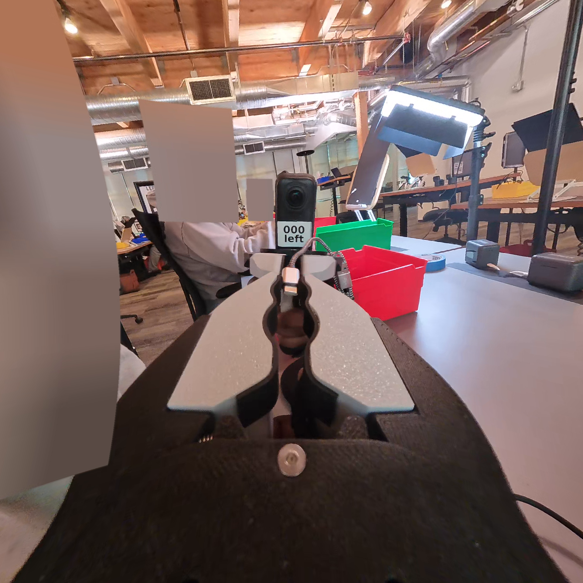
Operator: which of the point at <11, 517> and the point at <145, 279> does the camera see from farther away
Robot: Between the point at <145, 279> and the point at <11, 517>, the one that lies farther from the camera is the point at <145, 279>.
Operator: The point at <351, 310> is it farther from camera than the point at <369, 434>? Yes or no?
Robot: Yes
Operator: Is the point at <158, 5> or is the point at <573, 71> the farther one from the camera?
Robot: In this photo, of the point at <158, 5> and the point at <573, 71>, the more distant one is the point at <158, 5>.
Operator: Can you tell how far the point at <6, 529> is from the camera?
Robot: The point at <6, 529> lies at roughly 13.3 centimeters from the camera.
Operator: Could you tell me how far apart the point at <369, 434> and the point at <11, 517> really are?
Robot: The distance of the point at <369, 434> from the point at <11, 517> is about 21.3 centimeters.
